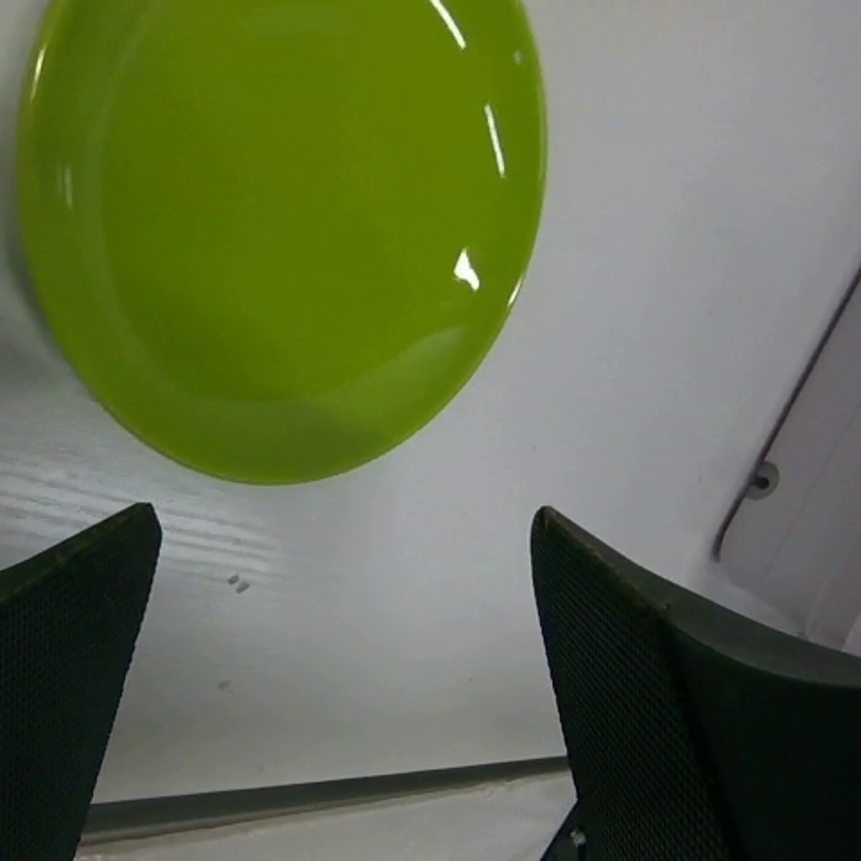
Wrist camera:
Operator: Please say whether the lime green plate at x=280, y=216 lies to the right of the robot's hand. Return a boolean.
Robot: False
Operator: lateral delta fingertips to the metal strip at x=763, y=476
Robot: Right by 26.3 cm.
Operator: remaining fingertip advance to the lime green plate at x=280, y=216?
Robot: 7.8 cm.
